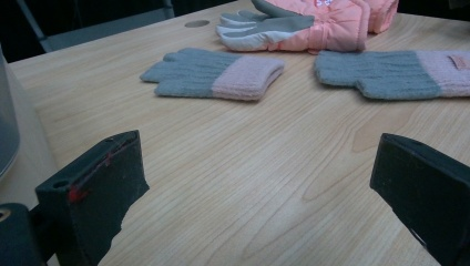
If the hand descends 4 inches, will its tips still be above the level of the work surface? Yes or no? no
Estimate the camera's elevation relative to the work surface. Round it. 5 inches
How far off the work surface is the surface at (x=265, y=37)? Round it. 1 inch
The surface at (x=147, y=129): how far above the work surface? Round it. 0 inches
